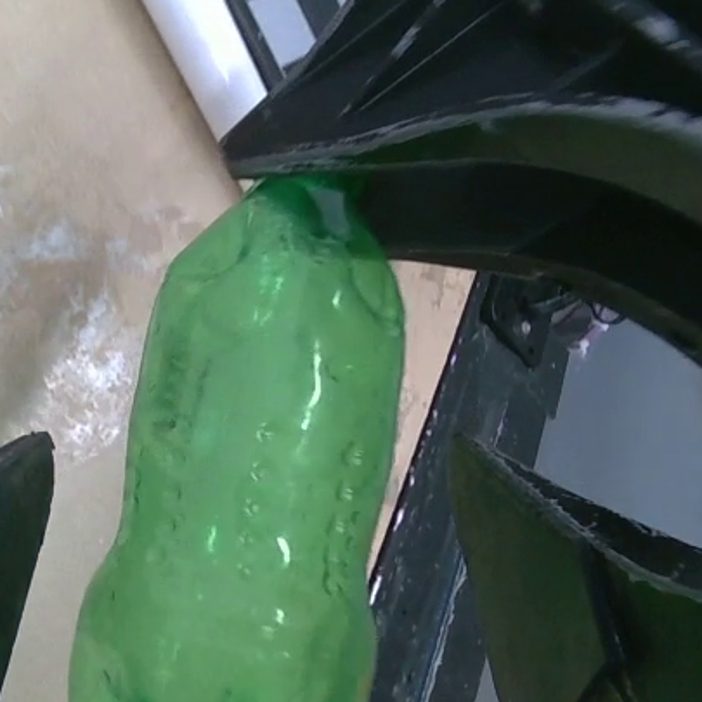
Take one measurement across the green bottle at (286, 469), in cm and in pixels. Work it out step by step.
Physical size ~ 5.5 cm
Edges: (128, 454), (386, 479)
Apparent size = sqrt((386 - 128)**2 + (479 - 454)**2) = 259 px
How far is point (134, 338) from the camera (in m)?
0.294
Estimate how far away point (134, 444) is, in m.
0.139
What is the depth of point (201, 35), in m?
0.304
